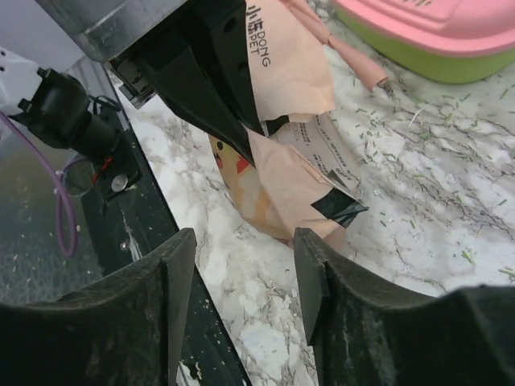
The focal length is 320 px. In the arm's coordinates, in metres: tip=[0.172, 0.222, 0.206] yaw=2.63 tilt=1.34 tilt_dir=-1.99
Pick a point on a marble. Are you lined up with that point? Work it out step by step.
Marble: at (451, 201)
Spot straight below the gripper: (324, 290)
Error right in the image ≈ 0.129 m
Error up in the image ≈ 0.072 m
Image right, in the arm's axes = (cos(yaw), sin(yaw)) = (cos(2.63), sin(2.63)) = (-0.872, 0.490)
Image up, in the arm's axes = (-sin(yaw), cos(yaw)) = (-0.490, -0.872)
Move = error right · image right + error up · image up = 0.129 · (-0.872, 0.490) + 0.072 · (-0.490, -0.872) = (-0.148, 0.000) m
New position = tip + move = (0.172, 0.222) + (-0.148, 0.000) = (0.024, 0.222) m
Distance to move = √((-0.148)² + 0.000²) = 0.148 m
Lined up (within 0.02 m)? 0.148 ≥ 0.02, so no
